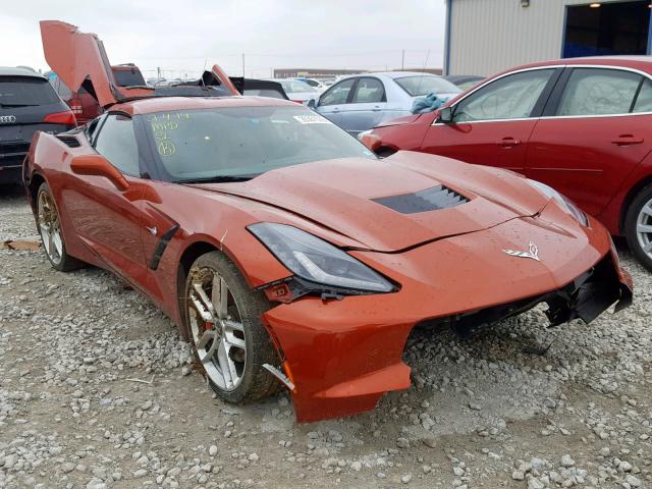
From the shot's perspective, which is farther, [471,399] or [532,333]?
[532,333]

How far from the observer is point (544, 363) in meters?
3.10

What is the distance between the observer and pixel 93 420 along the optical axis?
272cm

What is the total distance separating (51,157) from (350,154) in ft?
7.49

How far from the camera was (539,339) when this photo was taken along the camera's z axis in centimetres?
335

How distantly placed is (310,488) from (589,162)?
11.2ft

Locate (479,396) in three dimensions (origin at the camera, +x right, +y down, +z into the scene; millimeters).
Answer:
(688, 684, 2795)

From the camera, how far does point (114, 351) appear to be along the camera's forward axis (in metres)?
3.38

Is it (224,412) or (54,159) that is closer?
(224,412)

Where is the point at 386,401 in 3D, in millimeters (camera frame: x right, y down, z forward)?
(269, 699, 2764)

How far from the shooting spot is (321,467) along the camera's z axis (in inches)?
93.4

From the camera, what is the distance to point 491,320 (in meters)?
2.48

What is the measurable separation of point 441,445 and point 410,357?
2.31 ft

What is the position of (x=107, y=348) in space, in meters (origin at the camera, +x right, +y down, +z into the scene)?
(-1.20, 0.57, 3.42)

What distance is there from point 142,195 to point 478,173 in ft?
6.19

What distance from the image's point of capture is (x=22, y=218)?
6.79m

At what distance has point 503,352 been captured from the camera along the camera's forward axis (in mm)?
3195

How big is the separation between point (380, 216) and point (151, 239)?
4.01 ft

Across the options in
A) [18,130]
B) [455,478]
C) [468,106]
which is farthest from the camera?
[18,130]

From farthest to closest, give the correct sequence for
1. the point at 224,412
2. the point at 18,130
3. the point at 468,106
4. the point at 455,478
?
the point at 18,130
the point at 468,106
the point at 224,412
the point at 455,478

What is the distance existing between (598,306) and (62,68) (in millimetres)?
5896

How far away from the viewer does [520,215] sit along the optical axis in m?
3.00

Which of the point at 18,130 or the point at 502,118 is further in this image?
the point at 18,130
